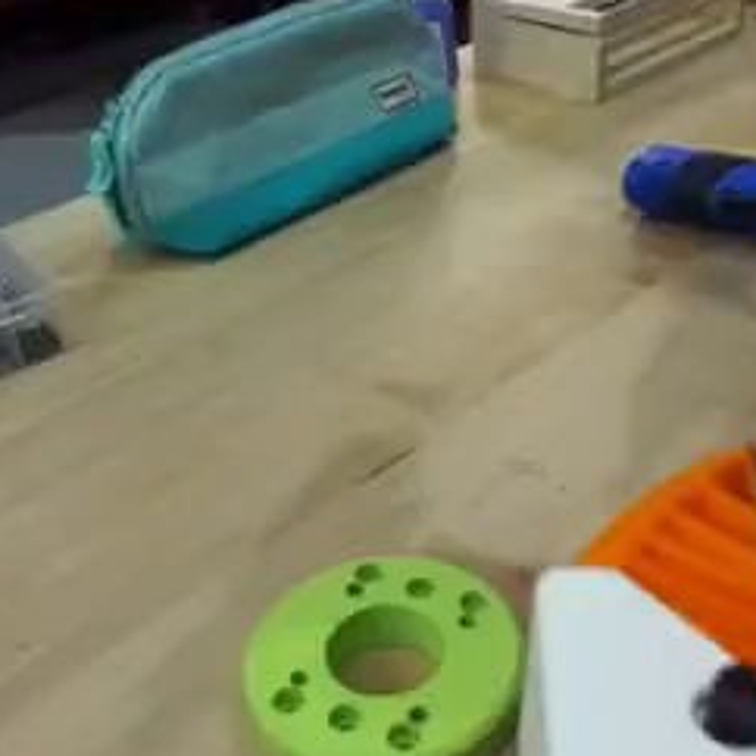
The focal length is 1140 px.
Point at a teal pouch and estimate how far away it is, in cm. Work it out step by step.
Pixel: (292, 104)
Edges: (224, 31), (309, 212)
Size in the image = √((309 - 224)² + (212 - 31)²) = 200 px
Real size ≈ 10.4 cm
Distance from the camera = focal length · real size / size in the image = 1140 · 10.4 / 200 = 59.3 cm
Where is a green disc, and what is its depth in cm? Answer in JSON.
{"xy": [376, 741], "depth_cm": 33.4}
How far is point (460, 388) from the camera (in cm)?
50.9
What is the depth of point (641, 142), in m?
0.72
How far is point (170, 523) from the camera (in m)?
0.44
